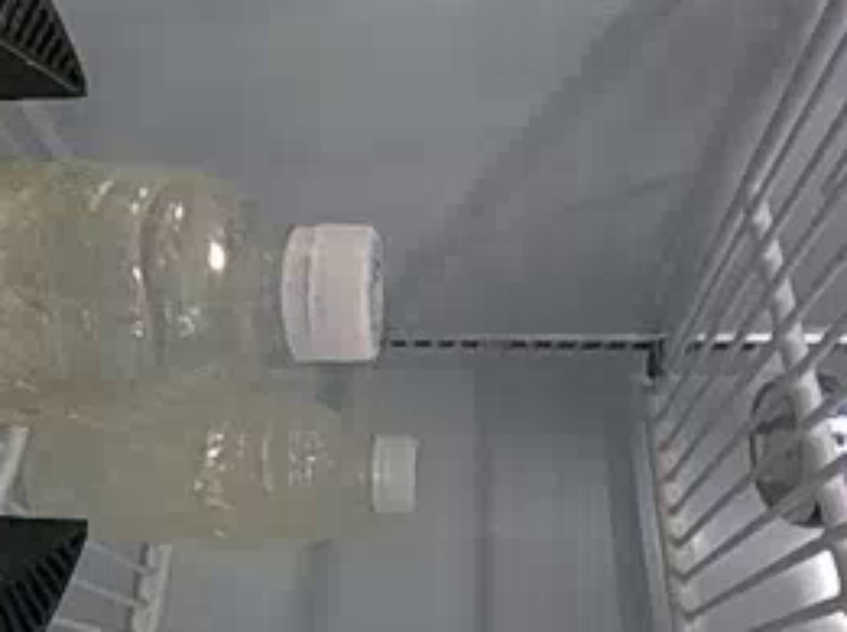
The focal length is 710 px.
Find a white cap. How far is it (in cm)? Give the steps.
Pixel: (332, 264)
Endpoints: (332, 225), (332, 361)
Span in pixels = 361 - 225 = 136 px
Physical span: about 3.0 cm
Depth = focal length * physical span / span in pixels = 710 * 3.0 / 136 = 15.7 cm
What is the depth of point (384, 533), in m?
0.414
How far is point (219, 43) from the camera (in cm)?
25.6
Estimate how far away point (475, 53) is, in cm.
24.9
